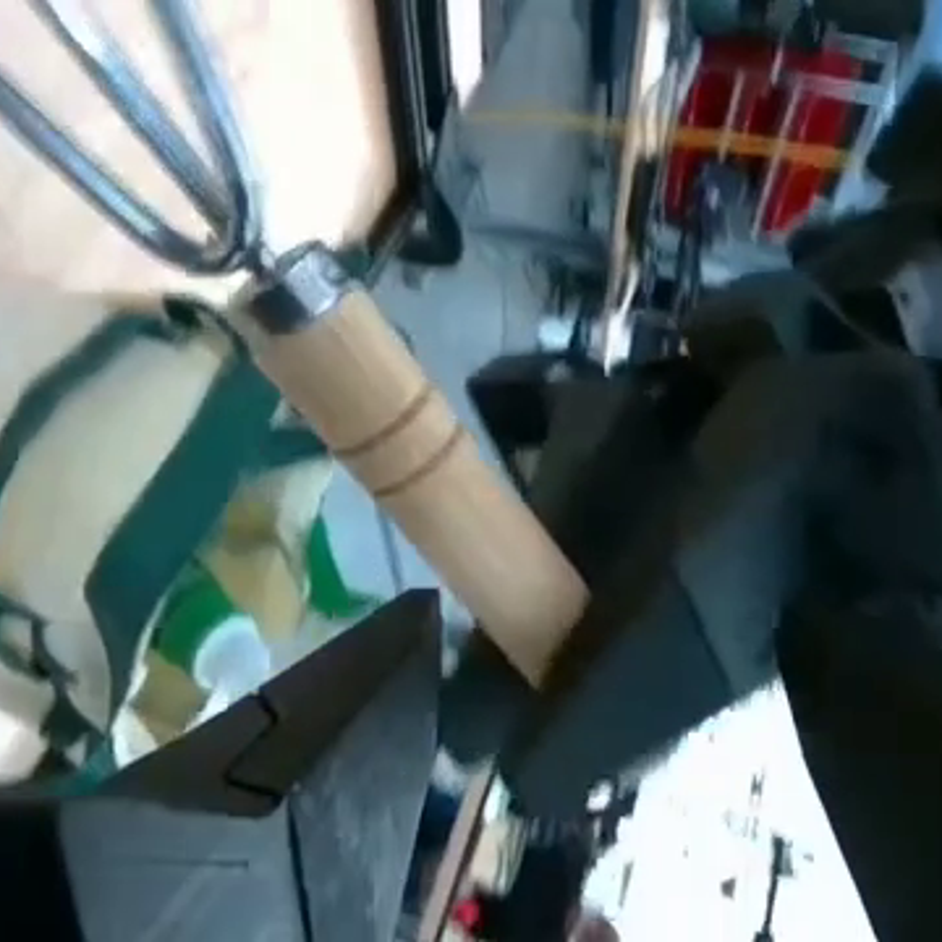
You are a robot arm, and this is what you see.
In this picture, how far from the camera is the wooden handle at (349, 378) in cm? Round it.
Maybe 10 cm.

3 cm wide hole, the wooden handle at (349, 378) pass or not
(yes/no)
yes

